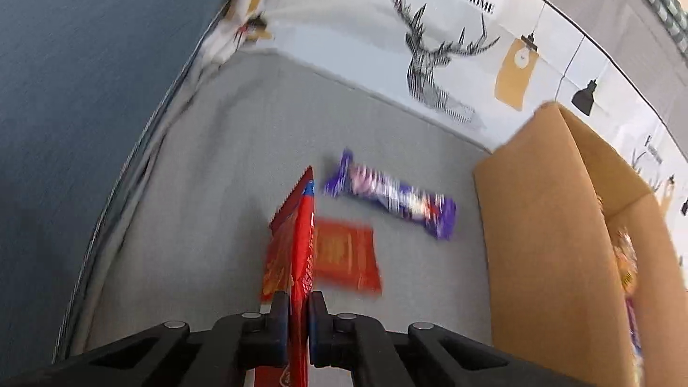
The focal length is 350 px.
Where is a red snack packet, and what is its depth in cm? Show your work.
Location: (344, 258)
Endpoints: (347, 287), (349, 224)
Apparent size = sqrt((349 - 347)**2 + (287 - 224)**2) = 63 px
Real size ~ 4.6 cm
Distance = focal length * real size / apparent size = 350 * 4.6 / 63 = 25.6 cm
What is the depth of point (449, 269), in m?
0.281
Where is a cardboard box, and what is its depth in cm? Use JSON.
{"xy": [558, 299], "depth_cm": 20.6}
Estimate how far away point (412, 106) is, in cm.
38.4
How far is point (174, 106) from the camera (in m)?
0.263
